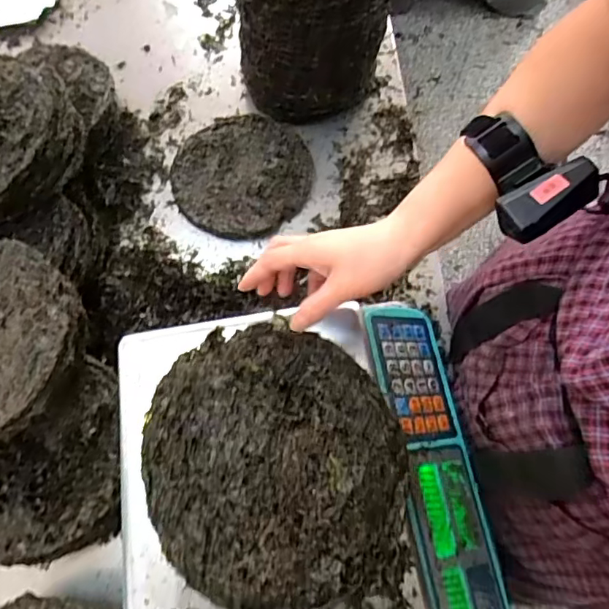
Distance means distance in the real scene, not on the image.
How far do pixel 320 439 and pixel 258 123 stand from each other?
50.5cm

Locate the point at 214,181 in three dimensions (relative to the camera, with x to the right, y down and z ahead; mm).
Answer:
(-129, -177, 739)

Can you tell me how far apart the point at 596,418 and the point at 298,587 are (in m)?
0.23

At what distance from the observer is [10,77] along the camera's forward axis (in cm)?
59.7

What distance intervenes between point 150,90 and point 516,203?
2.140 feet

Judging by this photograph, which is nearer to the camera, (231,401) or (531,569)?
(231,401)

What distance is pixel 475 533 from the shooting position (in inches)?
20.77

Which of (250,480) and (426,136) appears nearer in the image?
(250,480)

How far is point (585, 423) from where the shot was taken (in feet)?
1.11

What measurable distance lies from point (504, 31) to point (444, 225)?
178.1 cm

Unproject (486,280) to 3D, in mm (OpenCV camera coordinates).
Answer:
(170, -25, 513)

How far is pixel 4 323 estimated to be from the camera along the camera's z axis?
51.8 cm

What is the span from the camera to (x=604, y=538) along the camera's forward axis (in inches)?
15.60

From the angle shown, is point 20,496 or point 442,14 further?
point 442,14

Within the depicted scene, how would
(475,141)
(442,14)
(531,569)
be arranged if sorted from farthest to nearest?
1. (442,14)
2. (531,569)
3. (475,141)

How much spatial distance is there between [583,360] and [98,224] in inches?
23.35

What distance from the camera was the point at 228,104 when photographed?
0.80 meters

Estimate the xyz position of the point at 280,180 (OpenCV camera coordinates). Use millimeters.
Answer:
(-34, -178, 742)

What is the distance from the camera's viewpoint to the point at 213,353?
0.46 metres

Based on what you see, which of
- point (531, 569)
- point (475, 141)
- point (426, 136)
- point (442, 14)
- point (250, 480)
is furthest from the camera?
point (442, 14)

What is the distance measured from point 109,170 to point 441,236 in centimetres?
53.7

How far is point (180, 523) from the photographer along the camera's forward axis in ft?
1.38

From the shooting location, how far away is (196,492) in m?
0.43
